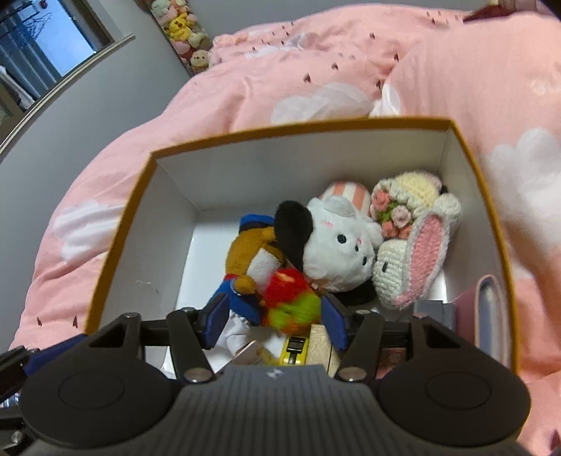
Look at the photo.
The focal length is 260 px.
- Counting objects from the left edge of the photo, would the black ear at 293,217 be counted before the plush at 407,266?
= yes
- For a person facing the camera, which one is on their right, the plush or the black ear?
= the black ear
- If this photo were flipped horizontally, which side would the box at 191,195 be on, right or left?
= right
